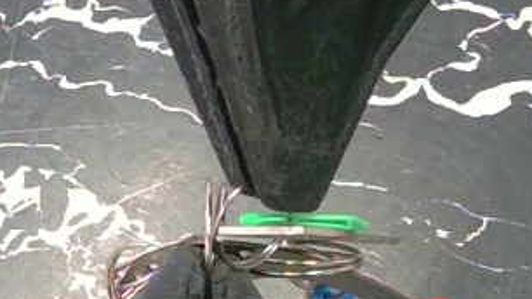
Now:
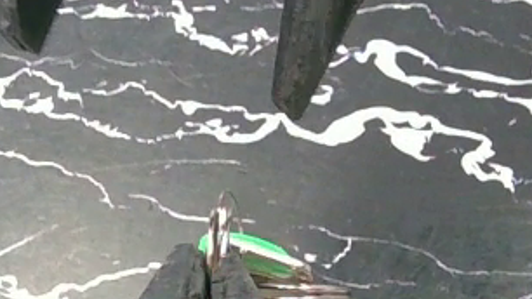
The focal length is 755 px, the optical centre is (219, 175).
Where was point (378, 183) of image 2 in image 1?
[520, 162]
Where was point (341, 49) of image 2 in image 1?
[489, 16]
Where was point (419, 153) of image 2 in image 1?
out of view
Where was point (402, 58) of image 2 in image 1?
out of view
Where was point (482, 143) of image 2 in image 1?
out of view
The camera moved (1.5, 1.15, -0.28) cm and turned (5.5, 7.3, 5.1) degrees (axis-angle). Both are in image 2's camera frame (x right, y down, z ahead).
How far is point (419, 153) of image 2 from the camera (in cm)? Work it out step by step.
Same point in image 1: out of view, so can't triangulate
Estimated depth ≈ 31.0 cm
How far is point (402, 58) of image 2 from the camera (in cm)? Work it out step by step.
Same point in image 1: out of view, so can't triangulate
Estimated depth ≈ 34.1 cm
